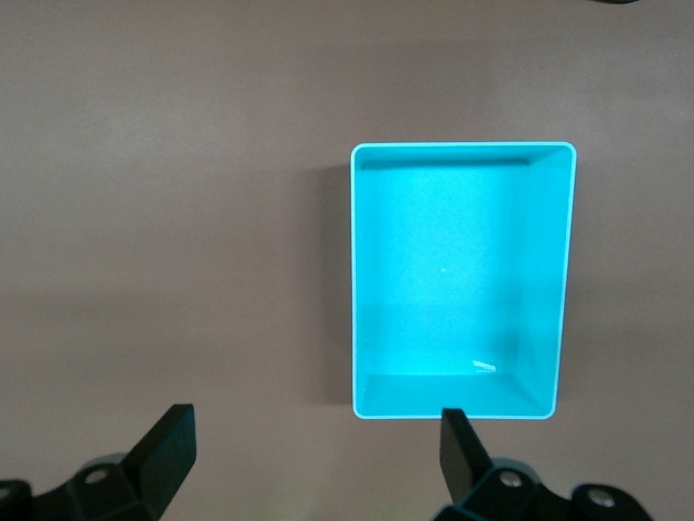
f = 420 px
Sideways and up-down adjustment to point the claw at the turquoise bin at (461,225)? (Unit: inches) A rough figure will do. Format: JSON Count right and down as positive.
=> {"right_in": 6, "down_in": -2}
If the hand keeps moving straight where it points, how far until the fingertips are level with the turquoise bin? (Unit: inches) A rough figure will do. Format: JSON
=> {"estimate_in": 16}
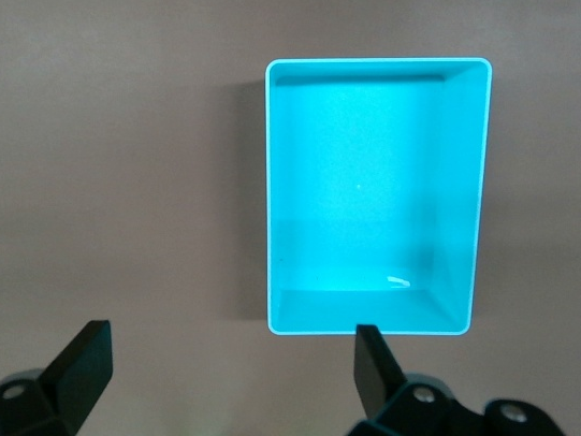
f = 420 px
Sideways and up-down adjustment to point the claw at the turquoise bin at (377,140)? (Unit: inches) A rough figure will do. Format: JSON Use signs: + is right and down.
=> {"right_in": 6, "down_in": -3}
If the hand keeps moving straight where it points, how far until the fingertips are level with the turquoise bin? (Unit: inches) A rough figure will do. Format: JSON
=> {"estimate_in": 15}
